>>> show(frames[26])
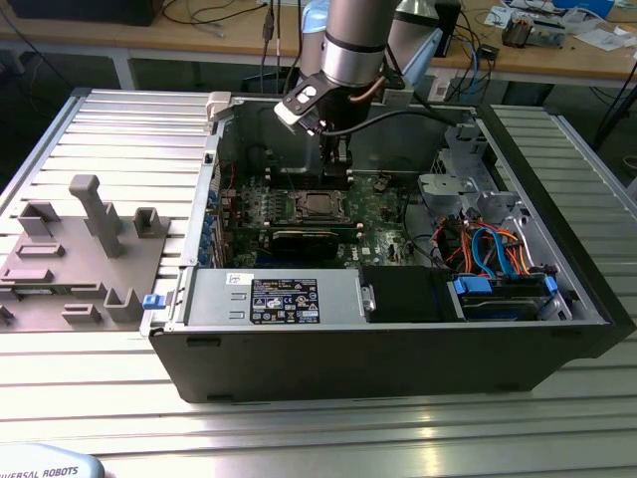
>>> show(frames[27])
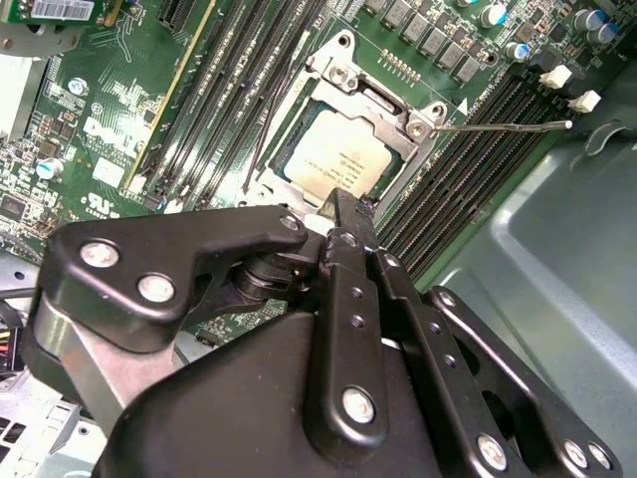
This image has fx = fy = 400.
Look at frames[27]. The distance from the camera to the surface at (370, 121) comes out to 18.6 centimeters.
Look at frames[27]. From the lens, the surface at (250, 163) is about 19.8 centimeters away.
